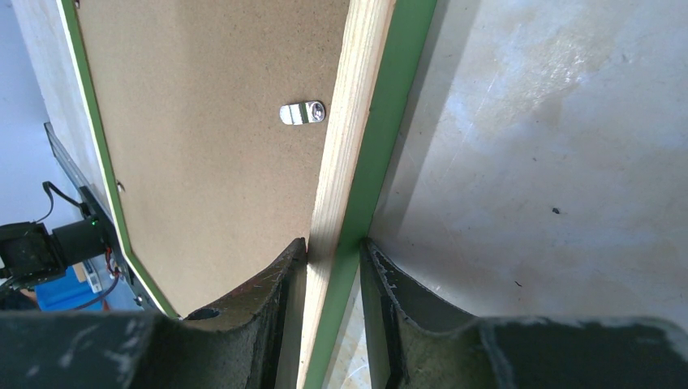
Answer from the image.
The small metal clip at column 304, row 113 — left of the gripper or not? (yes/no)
Yes.
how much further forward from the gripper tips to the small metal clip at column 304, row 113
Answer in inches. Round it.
1
